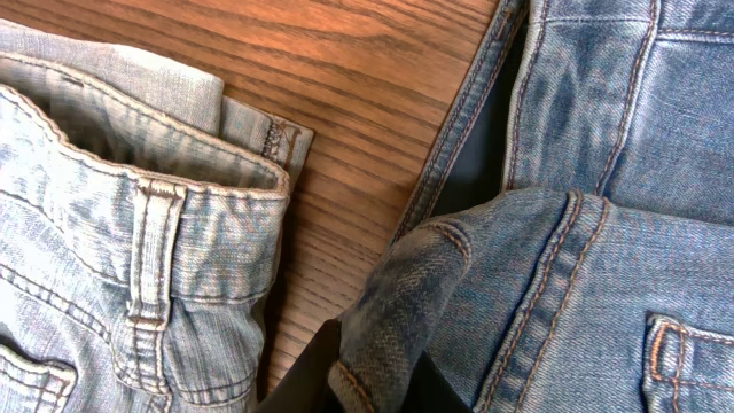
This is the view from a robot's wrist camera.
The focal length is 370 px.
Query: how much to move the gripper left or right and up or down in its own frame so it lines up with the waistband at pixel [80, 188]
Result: Left 8.2 cm, up 3.0 cm
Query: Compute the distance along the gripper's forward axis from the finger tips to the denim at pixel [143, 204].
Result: About 2.4 cm
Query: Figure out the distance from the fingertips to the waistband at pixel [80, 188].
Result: About 9.2 cm
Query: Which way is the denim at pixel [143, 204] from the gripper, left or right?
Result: Left
